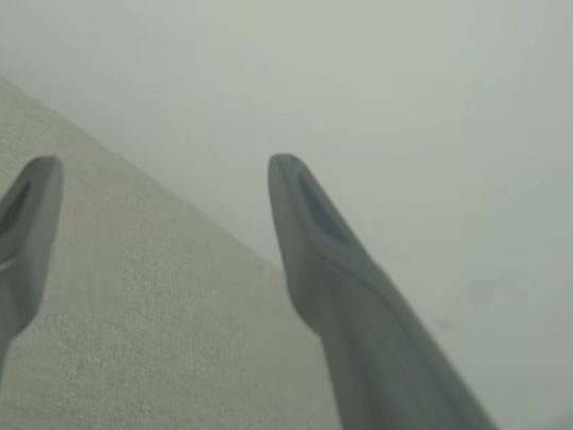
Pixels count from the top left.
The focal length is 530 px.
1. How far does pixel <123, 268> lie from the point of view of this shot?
0.344 m
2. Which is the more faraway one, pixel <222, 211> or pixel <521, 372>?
Pixel <521, 372>
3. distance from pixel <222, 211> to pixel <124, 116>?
0.195 m
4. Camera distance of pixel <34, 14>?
0.518 m
